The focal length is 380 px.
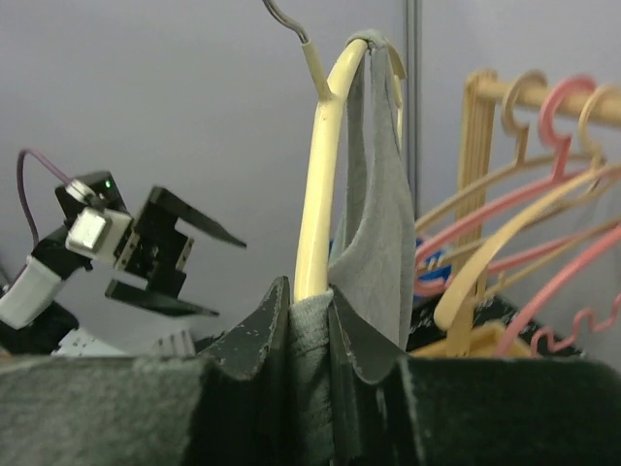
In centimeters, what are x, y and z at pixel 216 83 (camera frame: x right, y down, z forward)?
(-20.6, -32.6, 80.0)

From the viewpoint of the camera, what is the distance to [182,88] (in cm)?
77.9

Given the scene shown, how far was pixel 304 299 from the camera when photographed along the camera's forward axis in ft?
0.375

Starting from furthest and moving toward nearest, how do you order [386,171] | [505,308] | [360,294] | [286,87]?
[505,308] > [286,87] > [386,171] > [360,294]

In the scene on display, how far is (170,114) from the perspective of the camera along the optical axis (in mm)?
789

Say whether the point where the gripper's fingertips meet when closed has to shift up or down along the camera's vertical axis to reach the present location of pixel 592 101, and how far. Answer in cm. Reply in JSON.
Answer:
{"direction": "up", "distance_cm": 15.0}

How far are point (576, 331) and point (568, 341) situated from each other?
0.035 metres

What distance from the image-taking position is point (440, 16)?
82.0 centimetres

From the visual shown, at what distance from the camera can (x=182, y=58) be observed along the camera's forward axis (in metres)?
0.757

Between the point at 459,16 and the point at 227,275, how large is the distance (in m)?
0.797

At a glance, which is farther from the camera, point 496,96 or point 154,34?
point 154,34

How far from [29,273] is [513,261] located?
67.6cm

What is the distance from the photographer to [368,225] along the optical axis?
180mm

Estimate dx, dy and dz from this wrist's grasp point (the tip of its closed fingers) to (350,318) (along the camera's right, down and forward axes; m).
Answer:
(0.011, 0.002, -0.049)

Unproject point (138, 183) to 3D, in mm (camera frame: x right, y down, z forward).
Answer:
(-382, -117, 820)

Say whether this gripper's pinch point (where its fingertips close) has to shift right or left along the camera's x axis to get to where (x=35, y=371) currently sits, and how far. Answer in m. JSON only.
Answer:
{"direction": "left", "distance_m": 0.023}

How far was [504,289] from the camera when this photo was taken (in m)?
0.951

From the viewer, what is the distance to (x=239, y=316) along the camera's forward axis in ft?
3.459

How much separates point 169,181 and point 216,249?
210 millimetres

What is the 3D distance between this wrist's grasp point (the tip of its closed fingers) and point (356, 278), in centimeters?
3.1

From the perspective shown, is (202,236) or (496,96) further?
(202,236)

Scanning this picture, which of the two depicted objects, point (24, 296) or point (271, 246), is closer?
point (24, 296)

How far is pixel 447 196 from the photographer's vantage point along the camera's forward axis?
1015 mm

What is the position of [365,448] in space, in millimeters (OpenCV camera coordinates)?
(7, 31, 55)

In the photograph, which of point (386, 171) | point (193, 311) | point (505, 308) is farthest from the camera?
point (505, 308)

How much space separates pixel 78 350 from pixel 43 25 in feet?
1.854

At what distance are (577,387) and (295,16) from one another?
0.911 meters
